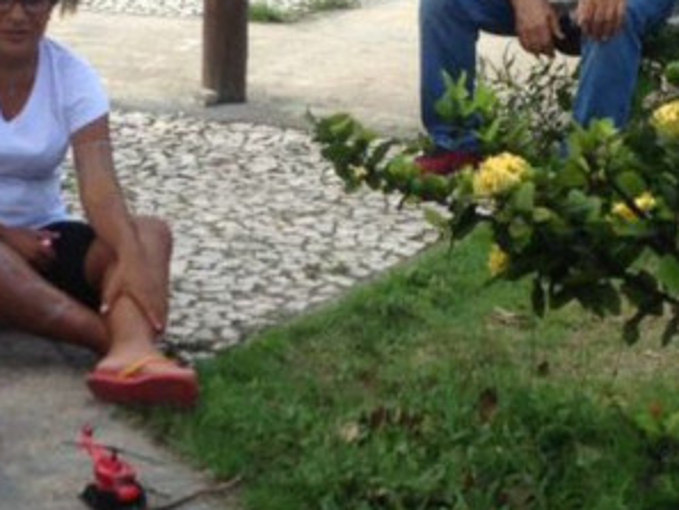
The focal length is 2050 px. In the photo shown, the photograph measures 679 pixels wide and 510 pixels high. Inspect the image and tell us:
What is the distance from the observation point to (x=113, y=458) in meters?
3.98

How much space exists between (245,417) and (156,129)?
2.74 meters

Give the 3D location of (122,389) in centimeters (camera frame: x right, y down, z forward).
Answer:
(-46, 28, 431)

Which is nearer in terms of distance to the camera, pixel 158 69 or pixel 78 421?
pixel 78 421

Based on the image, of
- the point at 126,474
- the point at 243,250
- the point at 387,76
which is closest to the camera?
the point at 126,474

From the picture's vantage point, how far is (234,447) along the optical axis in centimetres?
412

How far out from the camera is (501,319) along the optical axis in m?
4.95

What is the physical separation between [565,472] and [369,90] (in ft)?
11.7

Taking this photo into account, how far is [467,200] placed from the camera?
312 centimetres

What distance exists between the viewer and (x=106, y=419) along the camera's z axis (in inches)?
170

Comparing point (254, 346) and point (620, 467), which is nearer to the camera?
point (620, 467)

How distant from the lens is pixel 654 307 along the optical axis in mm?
3181

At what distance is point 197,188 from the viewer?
20.0ft

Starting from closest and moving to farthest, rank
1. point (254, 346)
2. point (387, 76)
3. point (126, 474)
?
point (126, 474), point (254, 346), point (387, 76)

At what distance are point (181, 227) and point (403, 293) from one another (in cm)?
89

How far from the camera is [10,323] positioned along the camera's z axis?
4605 millimetres

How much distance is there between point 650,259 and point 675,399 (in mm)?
799

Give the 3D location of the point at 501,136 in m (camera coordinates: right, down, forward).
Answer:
(0.25, -0.18, 3.18)

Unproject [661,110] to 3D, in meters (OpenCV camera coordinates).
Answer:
(0.47, -0.21, 3.07)

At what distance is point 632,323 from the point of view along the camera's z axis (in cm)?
313

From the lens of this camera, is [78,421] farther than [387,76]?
No

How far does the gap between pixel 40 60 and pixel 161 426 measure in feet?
3.28

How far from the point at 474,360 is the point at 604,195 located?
1.57 metres
